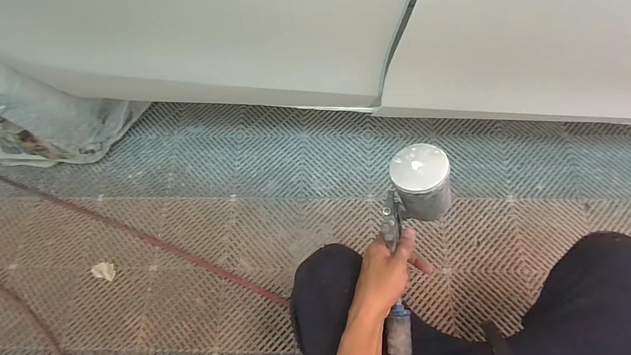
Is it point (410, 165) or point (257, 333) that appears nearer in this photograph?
point (410, 165)

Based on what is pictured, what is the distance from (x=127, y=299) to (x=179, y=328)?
17.3cm

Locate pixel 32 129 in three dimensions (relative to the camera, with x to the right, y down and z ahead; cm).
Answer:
(-68.3, -11.6, 79.6)

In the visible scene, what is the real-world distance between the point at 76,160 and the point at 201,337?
63.2 centimetres

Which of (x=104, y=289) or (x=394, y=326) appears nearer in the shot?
(x=394, y=326)

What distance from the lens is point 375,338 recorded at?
418mm

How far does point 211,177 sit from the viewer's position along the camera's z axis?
0.982m

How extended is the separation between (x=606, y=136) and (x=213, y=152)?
47.33 inches

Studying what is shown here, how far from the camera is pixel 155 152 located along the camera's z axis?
1.015m

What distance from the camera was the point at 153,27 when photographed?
755mm

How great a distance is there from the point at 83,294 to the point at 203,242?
0.323 metres

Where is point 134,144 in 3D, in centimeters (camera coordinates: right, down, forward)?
(-57.2, -10.3, 103.4)

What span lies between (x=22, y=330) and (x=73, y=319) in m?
0.131

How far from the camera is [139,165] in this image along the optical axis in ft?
3.270

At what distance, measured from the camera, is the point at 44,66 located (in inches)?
29.27

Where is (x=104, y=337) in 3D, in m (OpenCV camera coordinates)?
(-0.535, 0.408, 0.831)

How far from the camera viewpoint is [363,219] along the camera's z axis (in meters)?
0.905

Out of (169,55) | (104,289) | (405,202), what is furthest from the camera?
(104,289)

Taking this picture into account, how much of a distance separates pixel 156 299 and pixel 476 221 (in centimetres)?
89.3

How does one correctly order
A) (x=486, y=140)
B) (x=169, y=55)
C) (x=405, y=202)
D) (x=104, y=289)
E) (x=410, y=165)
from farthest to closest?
(x=486, y=140) → (x=104, y=289) → (x=169, y=55) → (x=405, y=202) → (x=410, y=165)

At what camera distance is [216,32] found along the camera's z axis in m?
0.796

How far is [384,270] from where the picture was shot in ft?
1.462

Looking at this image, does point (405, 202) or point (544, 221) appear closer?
point (405, 202)
